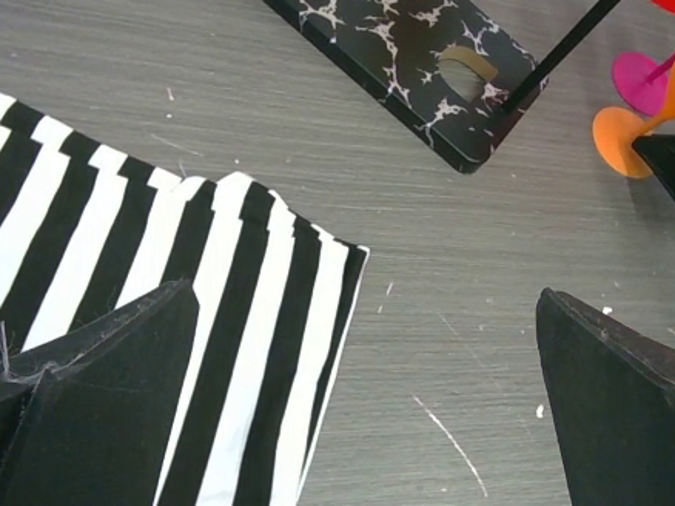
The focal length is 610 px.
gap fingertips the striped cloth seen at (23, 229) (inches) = 11.2
